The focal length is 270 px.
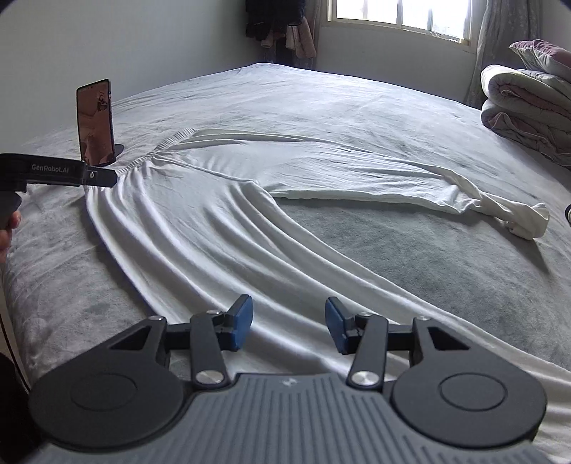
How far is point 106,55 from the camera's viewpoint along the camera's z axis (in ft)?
3.560

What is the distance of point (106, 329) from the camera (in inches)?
6.12

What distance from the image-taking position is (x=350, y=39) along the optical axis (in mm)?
1969

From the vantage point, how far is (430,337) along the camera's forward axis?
0.074 meters

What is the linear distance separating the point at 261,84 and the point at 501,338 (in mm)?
1098

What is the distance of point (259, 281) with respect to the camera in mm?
200

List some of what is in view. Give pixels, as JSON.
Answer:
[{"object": "bunched cuff", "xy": [525, 221]}]

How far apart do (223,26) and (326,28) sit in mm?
998

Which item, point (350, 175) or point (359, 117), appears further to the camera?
point (359, 117)

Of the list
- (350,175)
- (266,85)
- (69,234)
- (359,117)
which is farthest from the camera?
(266,85)

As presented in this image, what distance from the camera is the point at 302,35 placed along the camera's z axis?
1.992m

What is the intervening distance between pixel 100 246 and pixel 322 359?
235mm

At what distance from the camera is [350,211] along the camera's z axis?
0.901 feet

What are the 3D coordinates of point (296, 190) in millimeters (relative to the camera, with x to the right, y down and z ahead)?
(10, -51, 291)

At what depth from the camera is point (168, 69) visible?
61.14 inches

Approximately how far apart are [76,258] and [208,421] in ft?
0.853

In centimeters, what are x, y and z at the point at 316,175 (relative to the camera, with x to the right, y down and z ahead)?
(3.7, -7.8, 33.1)
